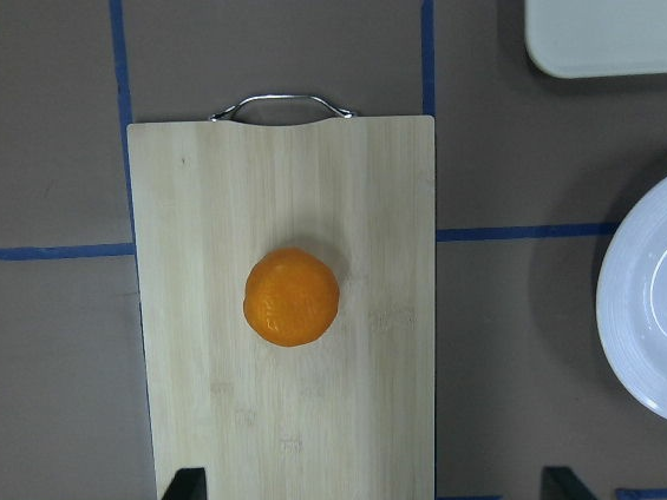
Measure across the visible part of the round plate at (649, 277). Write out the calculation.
Real size ≈ 17.1 cm
Edge pixels: (648, 192), (648, 407)
Size in pixels = 407 - 192 = 215 px
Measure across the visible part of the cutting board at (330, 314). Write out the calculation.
Real size ≈ 24.4 cm
Edge pixels: (142, 320), (434, 312)
Size in pixels = sqrt((434 - 142)^2 + (320 - 312)^2) = 292 px
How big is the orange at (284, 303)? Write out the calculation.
Real size ≈ 6.9 cm
Edge pixels: (256, 331), (324, 264)
Size in pixels = sqrt((324 - 256)^2 + (331 - 264)^2) = 95 px
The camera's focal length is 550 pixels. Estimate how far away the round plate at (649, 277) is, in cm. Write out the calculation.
Depth = focal length * real size / size in pixels = 550 * 17.1 / 215 = 43.7 cm
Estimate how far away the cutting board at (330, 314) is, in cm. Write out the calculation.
Depth = focal length * real size / size in pixels = 550 * 24.4 / 292 = 46.0 cm
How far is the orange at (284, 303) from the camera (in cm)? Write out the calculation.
Depth = focal length * real size / size in pixels = 550 * 6.9 / 95 = 39.9 cm
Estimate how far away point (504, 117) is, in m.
0.436
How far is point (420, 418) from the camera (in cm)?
47.0
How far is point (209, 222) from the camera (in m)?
0.445
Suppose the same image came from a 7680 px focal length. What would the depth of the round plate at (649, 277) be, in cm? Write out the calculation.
Depth = focal length * real size / size in pixels = 7680 * 17.1 / 215 = 610.8 cm
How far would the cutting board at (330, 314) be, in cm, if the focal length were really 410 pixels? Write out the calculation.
Depth = focal length * real size / size in pixels = 410 * 24.4 / 292 = 34.3 cm
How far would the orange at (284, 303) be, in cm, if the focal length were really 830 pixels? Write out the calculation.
Depth = focal length * real size / size in pixels = 830 * 6.9 / 95 = 60.3 cm
